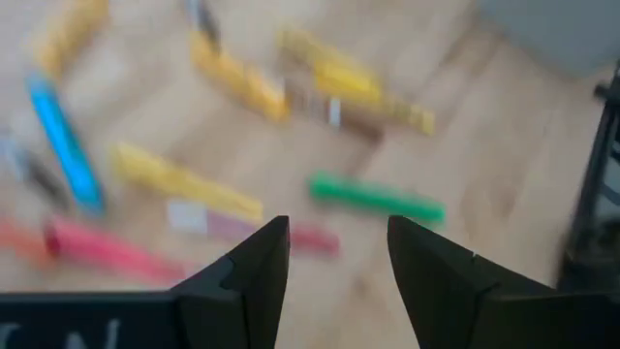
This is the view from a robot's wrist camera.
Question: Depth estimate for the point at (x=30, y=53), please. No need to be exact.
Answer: 31 cm

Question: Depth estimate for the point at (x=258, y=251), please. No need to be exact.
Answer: 8 cm

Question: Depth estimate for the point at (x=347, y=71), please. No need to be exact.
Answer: 36 cm

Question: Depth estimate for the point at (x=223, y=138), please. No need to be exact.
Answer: 30 cm

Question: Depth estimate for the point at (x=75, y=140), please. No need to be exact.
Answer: 27 cm

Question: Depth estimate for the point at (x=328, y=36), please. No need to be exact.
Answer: 38 cm

